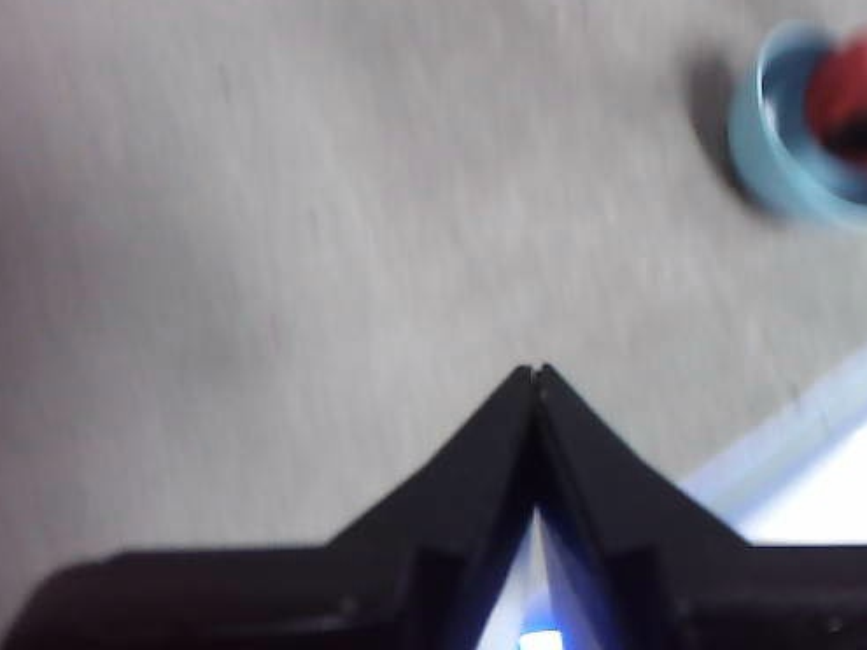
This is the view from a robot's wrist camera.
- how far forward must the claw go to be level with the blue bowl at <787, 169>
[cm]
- 31.7 centimetres.
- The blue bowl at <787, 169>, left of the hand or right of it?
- Right.
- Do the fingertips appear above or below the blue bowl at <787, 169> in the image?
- Below.
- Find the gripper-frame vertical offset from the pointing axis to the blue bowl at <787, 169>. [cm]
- Down 5.0 centimetres.
